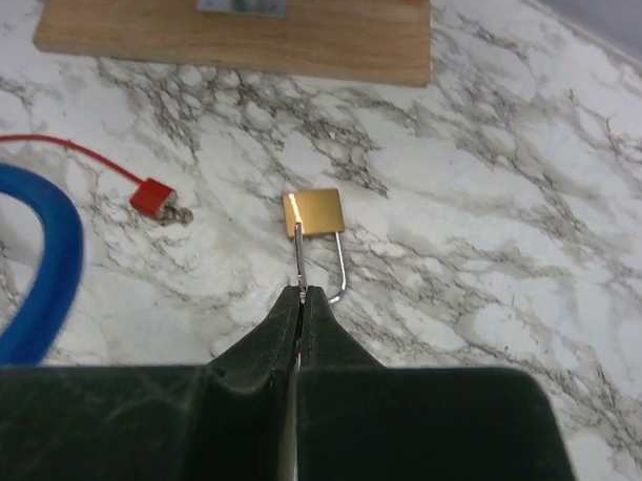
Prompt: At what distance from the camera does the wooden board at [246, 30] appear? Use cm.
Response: 46.7 cm.

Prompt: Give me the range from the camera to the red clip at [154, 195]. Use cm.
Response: 39.9 cm.

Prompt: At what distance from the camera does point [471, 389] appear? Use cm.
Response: 3.3 cm.

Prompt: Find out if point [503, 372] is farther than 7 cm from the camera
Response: Nope.

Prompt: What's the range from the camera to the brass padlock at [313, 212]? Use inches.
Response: 16.0 in.

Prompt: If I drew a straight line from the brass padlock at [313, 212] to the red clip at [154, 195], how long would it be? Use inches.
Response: 6.1 in.

